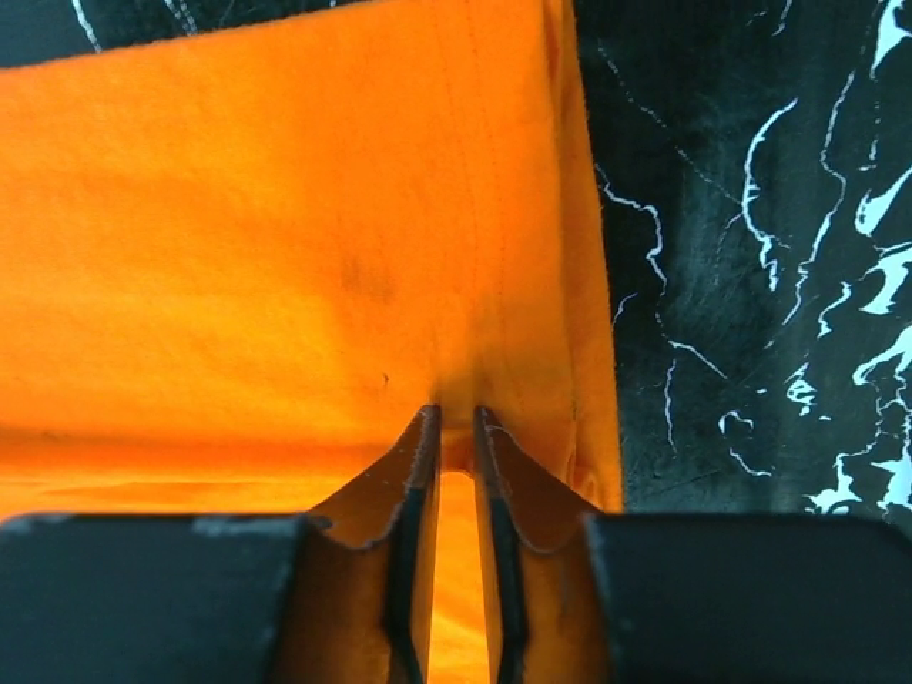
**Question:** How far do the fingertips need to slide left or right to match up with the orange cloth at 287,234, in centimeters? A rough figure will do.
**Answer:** 4 cm to the left

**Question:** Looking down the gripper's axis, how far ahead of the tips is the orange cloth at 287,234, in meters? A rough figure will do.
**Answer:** 0.03 m

